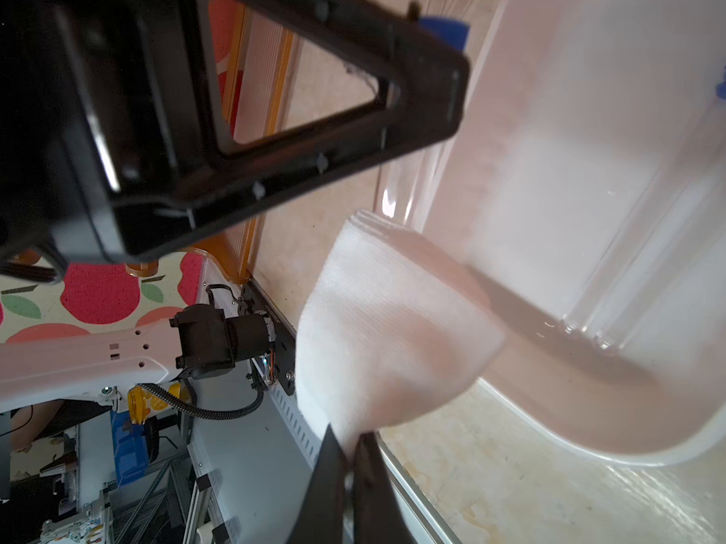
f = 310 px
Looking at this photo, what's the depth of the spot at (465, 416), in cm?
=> Around 27.8 centimetres.
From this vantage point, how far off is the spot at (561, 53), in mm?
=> The depth is 212 millimetres.
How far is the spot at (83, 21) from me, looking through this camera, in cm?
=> About 4.5 centimetres from the camera.
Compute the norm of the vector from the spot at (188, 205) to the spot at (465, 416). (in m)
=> Just about 0.279 metres.
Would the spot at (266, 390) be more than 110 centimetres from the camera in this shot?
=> No.
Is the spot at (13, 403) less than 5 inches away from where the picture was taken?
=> No.
